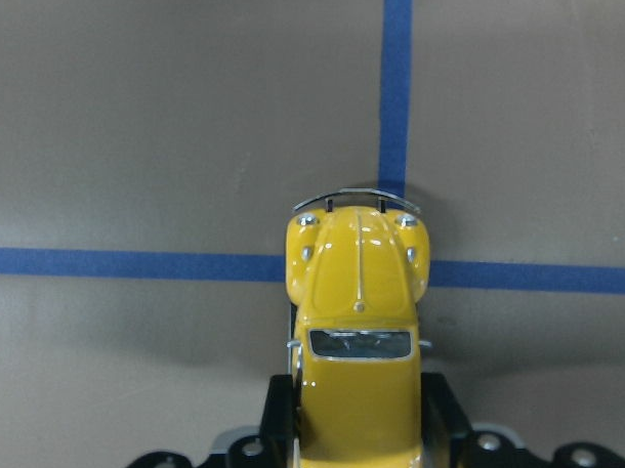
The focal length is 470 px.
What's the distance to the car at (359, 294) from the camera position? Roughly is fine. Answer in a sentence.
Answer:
The depth at the car at (359, 294) is 0.14 m.
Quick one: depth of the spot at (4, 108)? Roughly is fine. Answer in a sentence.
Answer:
The spot at (4, 108) appears at a camera distance of 0.18 m.
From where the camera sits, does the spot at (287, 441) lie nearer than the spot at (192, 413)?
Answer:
yes
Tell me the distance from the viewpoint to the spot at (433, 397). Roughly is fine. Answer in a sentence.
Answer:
The depth of the spot at (433, 397) is 0.14 m.
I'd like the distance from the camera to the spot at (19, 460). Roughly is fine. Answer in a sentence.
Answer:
The range from the camera to the spot at (19, 460) is 0.18 m.
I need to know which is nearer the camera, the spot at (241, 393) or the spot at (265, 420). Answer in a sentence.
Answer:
Depth-wise, of the spot at (241, 393) and the spot at (265, 420), the nearer is the spot at (265, 420).
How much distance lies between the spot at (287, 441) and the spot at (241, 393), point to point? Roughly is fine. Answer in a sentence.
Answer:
The segment joining the spot at (287, 441) and the spot at (241, 393) has a length of 0.06 m.
